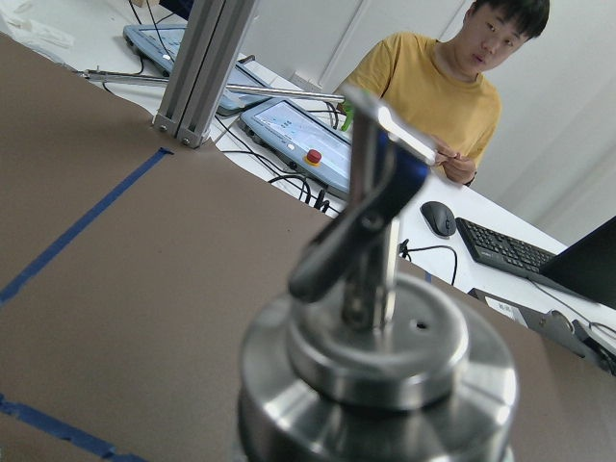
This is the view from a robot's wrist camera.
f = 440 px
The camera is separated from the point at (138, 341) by 361 mm.
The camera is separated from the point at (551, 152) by 2390 mm.
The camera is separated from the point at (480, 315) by 638 mm.
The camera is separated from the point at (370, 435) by 114 mm.
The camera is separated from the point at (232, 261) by 478 mm.
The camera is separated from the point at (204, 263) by 456 mm.
